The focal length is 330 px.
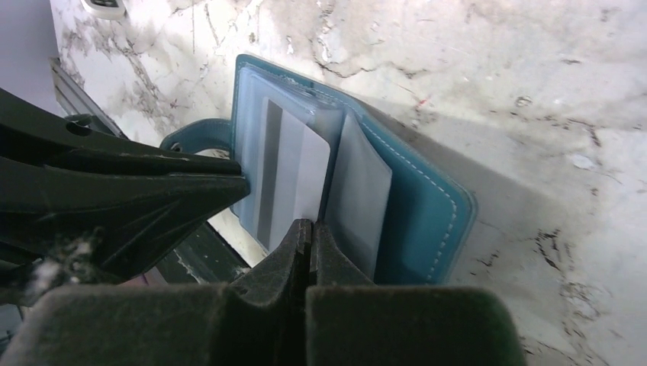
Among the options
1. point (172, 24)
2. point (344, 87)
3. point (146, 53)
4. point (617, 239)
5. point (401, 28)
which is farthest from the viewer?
point (146, 53)

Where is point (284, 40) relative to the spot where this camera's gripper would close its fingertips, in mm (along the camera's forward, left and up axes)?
(11, 14, 89)

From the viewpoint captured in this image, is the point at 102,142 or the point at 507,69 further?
the point at 102,142

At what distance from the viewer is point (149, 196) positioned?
0.485 feet

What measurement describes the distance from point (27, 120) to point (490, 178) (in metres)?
0.177

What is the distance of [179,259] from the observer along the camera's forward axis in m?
0.317

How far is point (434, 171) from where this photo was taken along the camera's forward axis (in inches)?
4.36

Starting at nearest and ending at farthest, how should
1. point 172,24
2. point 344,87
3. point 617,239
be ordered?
point 617,239
point 344,87
point 172,24

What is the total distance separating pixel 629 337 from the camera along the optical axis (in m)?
0.094

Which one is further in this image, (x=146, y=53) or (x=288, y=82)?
(x=146, y=53)

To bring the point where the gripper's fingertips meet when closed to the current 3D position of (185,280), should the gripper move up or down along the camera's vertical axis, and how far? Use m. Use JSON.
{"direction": "down", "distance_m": 0.075}

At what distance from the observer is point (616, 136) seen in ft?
0.281

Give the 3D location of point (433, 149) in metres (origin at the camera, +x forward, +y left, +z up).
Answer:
(0.121, -0.040, 0.013)

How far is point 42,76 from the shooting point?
0.518 metres

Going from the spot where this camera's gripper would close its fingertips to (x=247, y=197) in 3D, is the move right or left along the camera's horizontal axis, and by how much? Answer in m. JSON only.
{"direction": "left", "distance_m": 0.039}

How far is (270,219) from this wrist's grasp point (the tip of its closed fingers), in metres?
0.034

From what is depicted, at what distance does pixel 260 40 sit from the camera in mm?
172

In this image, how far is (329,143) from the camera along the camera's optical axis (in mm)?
135

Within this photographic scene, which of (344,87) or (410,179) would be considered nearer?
(410,179)

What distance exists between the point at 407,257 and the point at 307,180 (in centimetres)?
5.3

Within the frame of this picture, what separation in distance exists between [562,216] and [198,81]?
21.7 cm

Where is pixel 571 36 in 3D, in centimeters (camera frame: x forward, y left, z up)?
(8.7, -6.6, 4.0)

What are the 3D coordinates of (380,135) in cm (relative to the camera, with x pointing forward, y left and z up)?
(12.5, -2.1, 1.9)

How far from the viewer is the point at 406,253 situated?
125 millimetres

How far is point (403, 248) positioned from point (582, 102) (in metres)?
0.071

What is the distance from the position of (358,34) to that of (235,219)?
0.501 ft
